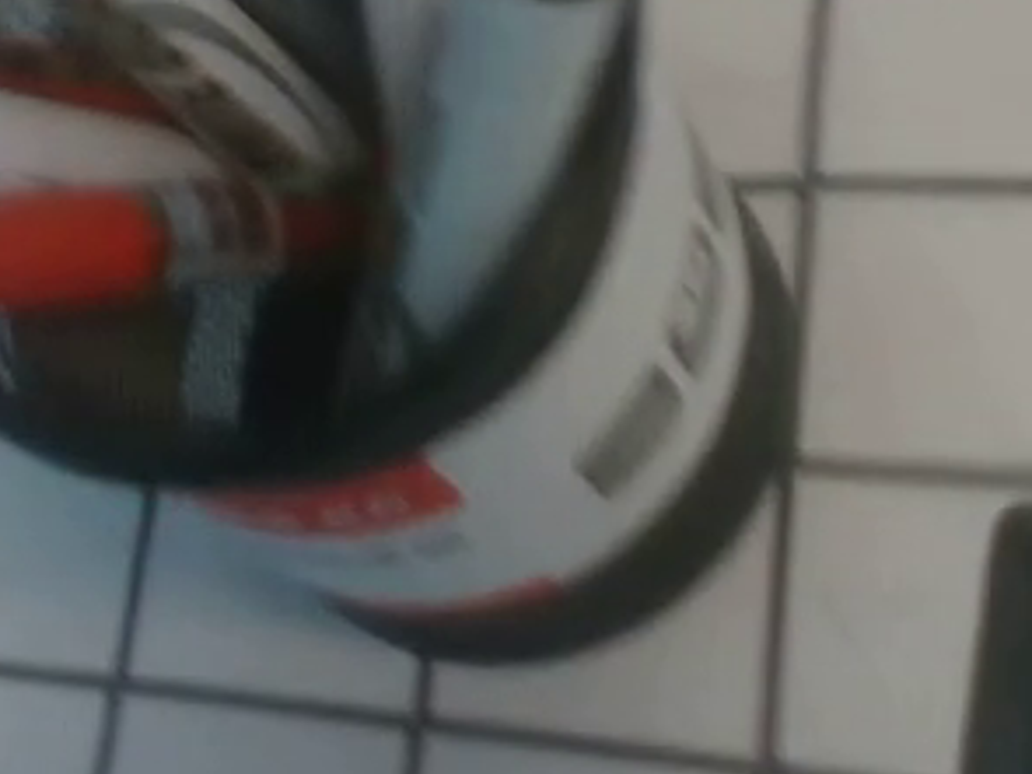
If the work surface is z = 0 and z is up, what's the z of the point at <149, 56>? 8.4 centimetres
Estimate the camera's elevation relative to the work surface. 27.8 centimetres
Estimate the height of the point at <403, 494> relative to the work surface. 7.2 centimetres
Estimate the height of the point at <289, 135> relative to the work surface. 6.8 centimetres
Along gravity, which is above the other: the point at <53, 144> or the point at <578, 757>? the point at <53, 144>
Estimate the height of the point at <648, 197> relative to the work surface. 7.2 centimetres
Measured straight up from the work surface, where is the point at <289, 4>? 7.4 centimetres
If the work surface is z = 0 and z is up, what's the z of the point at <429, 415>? 8.5 centimetres
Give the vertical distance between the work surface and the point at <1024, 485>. 0.0 centimetres
